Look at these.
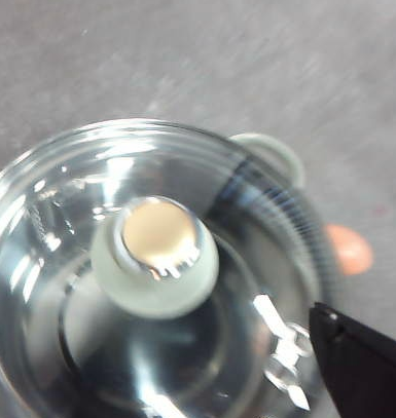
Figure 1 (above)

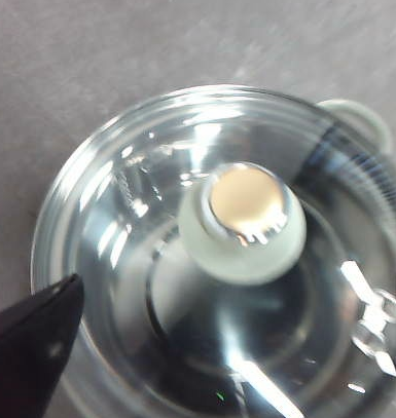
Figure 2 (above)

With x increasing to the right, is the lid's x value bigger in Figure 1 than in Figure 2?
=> no
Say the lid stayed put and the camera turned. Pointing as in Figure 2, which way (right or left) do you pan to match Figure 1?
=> right
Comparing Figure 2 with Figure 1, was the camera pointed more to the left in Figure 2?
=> yes
